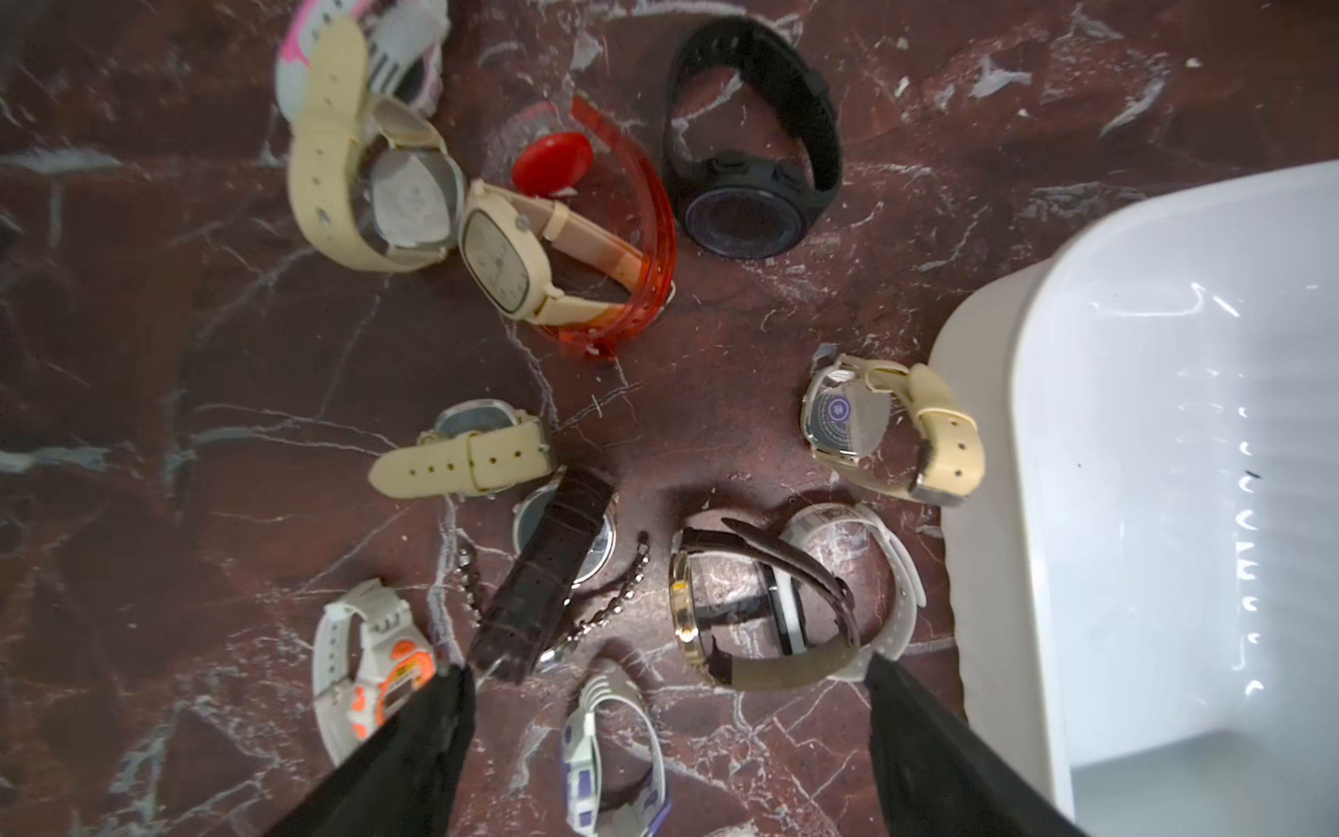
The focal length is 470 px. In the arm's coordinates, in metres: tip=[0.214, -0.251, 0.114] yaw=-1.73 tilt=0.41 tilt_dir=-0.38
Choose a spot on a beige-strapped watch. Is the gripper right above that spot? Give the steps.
Beige-strapped watch: at (848, 399)
Where the gripper would land: (646, 528)
Offset right in the image ≈ 0.081 m
Offset up in the image ≈ 0.049 m
Image right, in the arm's axes = (cos(yaw), sin(yaw)) = (cos(-1.73), sin(-1.73)) = (-0.159, -0.987)
Image up, in the arm's axes = (-sin(yaw), cos(yaw)) = (0.987, -0.159)
Move = offset right × image right + offset up × image up = 0.081 × (-0.159, -0.987) + 0.049 × (0.987, -0.159) = (0.035, -0.088) m
Goal = tip + move = (0.214, -0.251) + (0.035, -0.088) = (0.249, -0.339) m
Distance to move = √(0.035² + (-0.088)²) = 0.095 m
Lined up (within 0.02 m)? 0.095 ≥ 0.02, so no
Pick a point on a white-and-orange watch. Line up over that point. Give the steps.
White-and-orange watch: at (356, 704)
Where the gripper would land: (646, 528)
Offset right in the image ≈ -0.102 m
Offset up in the image ≈ -0.047 m
Image right, in the arm's axes = (cos(yaw), sin(yaw)) = (cos(-1.73), sin(-1.73)) = (-0.159, -0.987)
Image up, in the arm's axes = (-sin(yaw), cos(yaw)) = (0.987, -0.159)
Move = offset right × image right + offset up × image up = -0.102 × (-0.159, -0.987) + (-0.047) × (0.987, -0.159) = (-0.030, 0.108) m
Goal = tip + move = (0.214, -0.251) + (-0.030, 0.108) = (0.184, -0.143) m
Distance to move = √((-0.030)² + 0.108²) = 0.112 m
Lined up before the move (within 0.02 m)? 0.112 ≥ 0.02, so no
